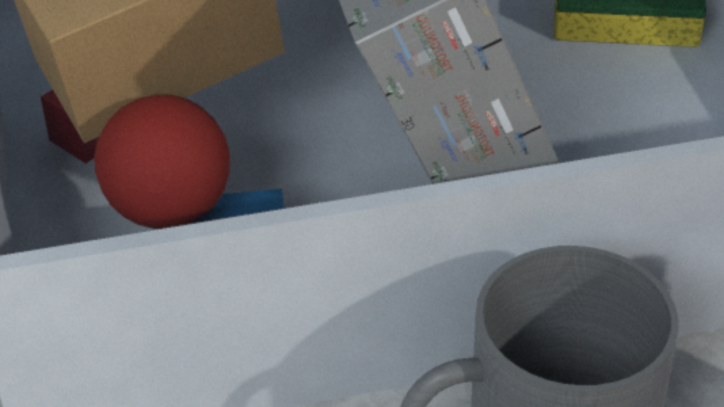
**Depth estimate for the mug at (564, 341), please. Use cm.**
71.0 cm

**When you look at this picture and think about how far things are from the camera, which would you say is nearer, the spot at (652, 54) or the spot at (239, 392)?**
the spot at (239, 392)

**What's the depth of the box at (144, 10) in this frame in cm?**
72.1 cm

